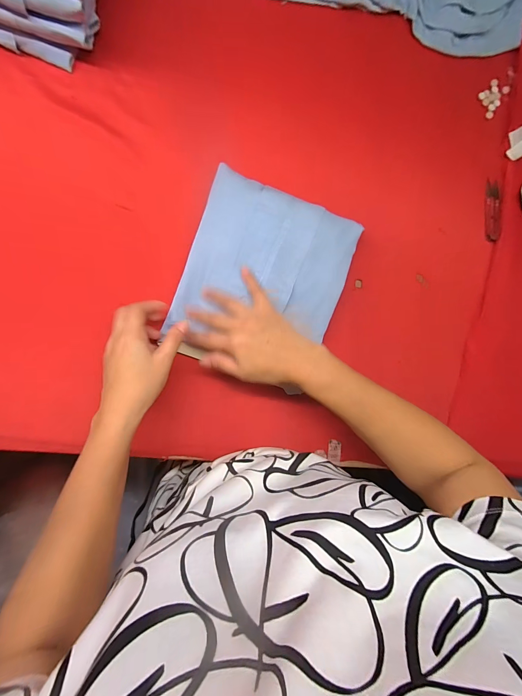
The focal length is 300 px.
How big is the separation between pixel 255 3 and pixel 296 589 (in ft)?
2.254

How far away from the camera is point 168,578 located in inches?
7.42

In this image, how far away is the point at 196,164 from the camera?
42.6 cm

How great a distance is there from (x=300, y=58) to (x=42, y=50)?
0.343 metres

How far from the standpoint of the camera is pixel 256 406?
0.416 m

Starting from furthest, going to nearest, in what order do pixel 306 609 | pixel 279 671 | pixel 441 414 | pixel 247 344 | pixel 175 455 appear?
pixel 441 414, pixel 175 455, pixel 247 344, pixel 306 609, pixel 279 671

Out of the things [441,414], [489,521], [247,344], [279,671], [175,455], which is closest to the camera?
[279,671]

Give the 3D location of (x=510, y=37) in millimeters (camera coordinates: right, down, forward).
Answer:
(401, -499, 487)

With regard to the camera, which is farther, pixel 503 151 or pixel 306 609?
pixel 503 151

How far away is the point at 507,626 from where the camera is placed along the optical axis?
0.162 m

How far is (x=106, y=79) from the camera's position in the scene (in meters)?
0.400

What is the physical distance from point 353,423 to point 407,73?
0.551 metres

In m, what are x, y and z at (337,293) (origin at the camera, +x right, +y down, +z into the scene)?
(0.101, -0.072, 0.401)

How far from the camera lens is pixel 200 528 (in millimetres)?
223

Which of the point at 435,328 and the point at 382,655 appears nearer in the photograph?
the point at 382,655

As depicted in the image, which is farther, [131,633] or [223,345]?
[223,345]

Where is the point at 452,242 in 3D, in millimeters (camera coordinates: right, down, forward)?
(301, -165, 475)

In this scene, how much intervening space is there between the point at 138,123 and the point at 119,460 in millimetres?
428

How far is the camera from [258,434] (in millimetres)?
414

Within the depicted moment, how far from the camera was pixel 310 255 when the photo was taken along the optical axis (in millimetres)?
386

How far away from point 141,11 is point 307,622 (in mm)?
675

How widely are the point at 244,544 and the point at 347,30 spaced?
67.4cm

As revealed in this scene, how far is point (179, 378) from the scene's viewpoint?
403mm
